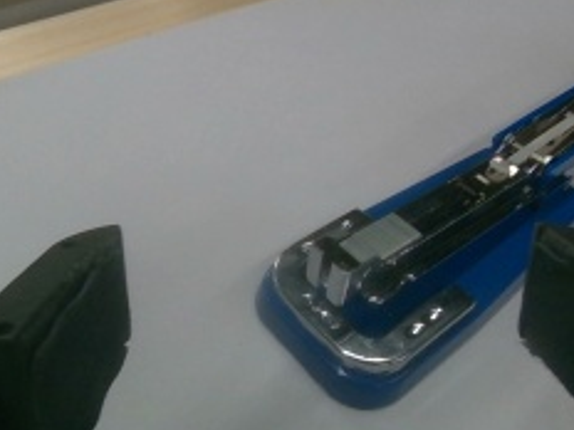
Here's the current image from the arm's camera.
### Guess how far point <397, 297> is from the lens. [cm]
About 15.9 cm

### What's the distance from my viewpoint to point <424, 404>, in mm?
About 158 mm

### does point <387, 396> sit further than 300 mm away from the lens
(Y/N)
N

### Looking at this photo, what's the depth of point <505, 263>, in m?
About 0.187 m

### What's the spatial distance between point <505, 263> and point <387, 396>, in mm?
About 67 mm

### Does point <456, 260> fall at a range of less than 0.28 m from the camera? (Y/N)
Y

